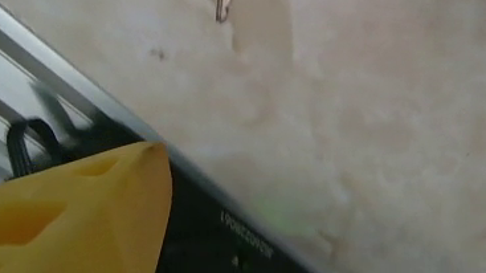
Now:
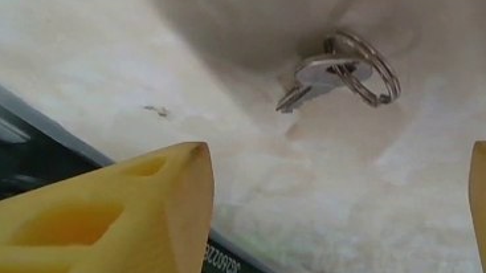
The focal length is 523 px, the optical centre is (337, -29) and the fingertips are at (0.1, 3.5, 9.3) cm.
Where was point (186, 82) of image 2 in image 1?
[165, 18]
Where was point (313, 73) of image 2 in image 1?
out of view
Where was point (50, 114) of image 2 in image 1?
[102, 83]
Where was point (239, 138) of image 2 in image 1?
[211, 62]
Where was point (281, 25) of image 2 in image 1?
out of view
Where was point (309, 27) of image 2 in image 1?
out of view
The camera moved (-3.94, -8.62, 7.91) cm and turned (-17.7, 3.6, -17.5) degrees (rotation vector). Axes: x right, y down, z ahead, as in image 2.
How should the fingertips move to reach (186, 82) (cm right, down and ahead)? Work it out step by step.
Same point in image 1: (165, 18)
Lens distortion: small
With the camera's turn undone = (165, 18) rotated by (17.7, -3.6, 17.5) degrees = (140, -207)
Parallax in y = -207 - 82 = -289 px
Pixels from centre = -207 - (-29) = -178 px
Depth = (focal length * move down - pixels from centre * move ahead) / parallax = (523 * (-8.62) - (-178) * 7.91) / (-289) = (-4508.26 - (-1407.98)) / (-289) = -3100.28 / (-289) = 10.7 cm
Right of the camera = (x - centre x) * depth / focal length = (186 - 337) * 10.7 / 523 = -3.1 cm
Down from the camera = (y - centre y) * depth / focal length = (82 - (-29)) * 10.7 / 523 = 2.3 cm
From the fingertips = (right, down, depth) - fingertips = (-3.1, 2.3, 10.7) - (0.1, 3.5, 9.3) = (-3.2, -1.2, 1.4) cm
If I closed now, would that point be between the fingertips? no
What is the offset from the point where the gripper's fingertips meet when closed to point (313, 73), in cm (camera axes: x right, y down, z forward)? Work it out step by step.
Same point in image 1: out of view, so can't triangulate
Estimated depth ≈ 9.6 cm
Right of the camera = (x - centre x) * depth / focal length = (313 - 337) * 9.6 / 523 = -0.4 cm
Down from the camera = (y - centre y) * depth / focal length = (73 - (-29)) * 9.6 / 523 = 1.9 cm
From the fingertips = (right, down, depth) - fingertips = (-0.4, 1.9, 9.6) - (0.1, 3.5, 9.3) = (-0.5, -1.6, 0.3) cm
If I closed now, would that point be between the fingertips? maybe
